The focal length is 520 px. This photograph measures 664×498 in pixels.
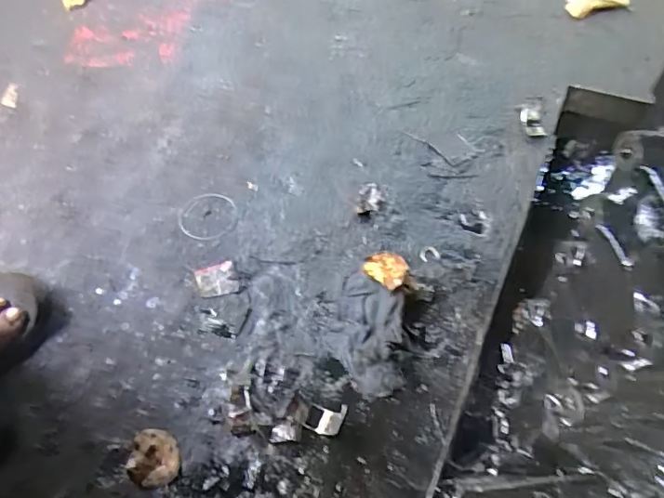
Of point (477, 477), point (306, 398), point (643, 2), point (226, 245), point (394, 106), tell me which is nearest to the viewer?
point (477, 477)

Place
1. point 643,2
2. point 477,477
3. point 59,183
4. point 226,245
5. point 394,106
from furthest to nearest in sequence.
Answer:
point 643,2, point 394,106, point 59,183, point 226,245, point 477,477

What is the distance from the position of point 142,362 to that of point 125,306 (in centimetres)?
8.3

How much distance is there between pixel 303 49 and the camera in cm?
93.8

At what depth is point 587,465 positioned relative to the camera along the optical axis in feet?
1.514

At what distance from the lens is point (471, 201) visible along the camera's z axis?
722mm

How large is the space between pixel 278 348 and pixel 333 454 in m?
0.133

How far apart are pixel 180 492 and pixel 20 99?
0.716m

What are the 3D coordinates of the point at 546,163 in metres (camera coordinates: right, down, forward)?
(0.309, -0.123, 0.751)

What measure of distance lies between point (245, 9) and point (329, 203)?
0.525m

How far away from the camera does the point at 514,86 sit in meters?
0.853

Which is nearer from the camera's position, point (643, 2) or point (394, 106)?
point (394, 106)

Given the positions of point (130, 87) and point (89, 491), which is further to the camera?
point (130, 87)

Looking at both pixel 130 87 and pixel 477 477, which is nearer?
pixel 477 477

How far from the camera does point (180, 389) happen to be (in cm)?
56.8

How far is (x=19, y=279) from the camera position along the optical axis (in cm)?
61.9

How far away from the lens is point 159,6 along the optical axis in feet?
3.524

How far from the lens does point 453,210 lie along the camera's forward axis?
71.4 cm

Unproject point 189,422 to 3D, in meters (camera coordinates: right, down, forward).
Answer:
(-0.150, 0.183, 0.549)

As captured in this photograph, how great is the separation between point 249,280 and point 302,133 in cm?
27.8

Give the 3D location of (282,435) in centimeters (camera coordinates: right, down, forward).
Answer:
(-5.1, 19.1, 53.3)

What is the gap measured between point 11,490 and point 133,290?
0.238 m

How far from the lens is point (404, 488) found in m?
0.507
